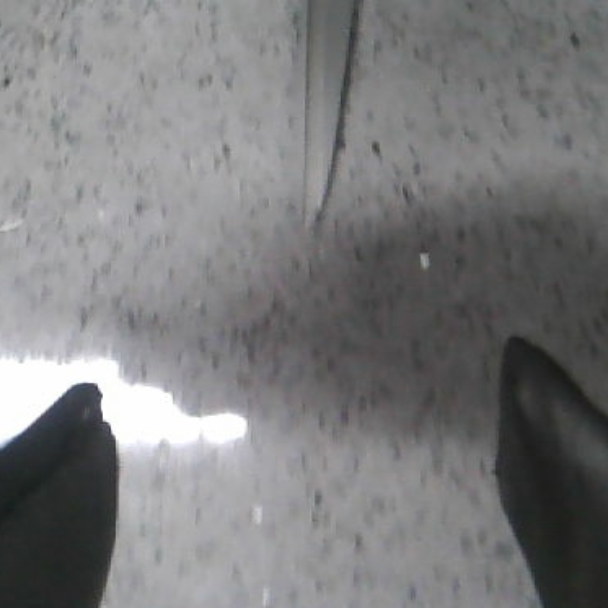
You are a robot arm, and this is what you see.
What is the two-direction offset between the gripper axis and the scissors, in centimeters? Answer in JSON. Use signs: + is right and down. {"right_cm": 0.4, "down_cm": -3.9}
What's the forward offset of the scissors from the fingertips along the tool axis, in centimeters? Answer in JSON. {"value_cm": 11.2}
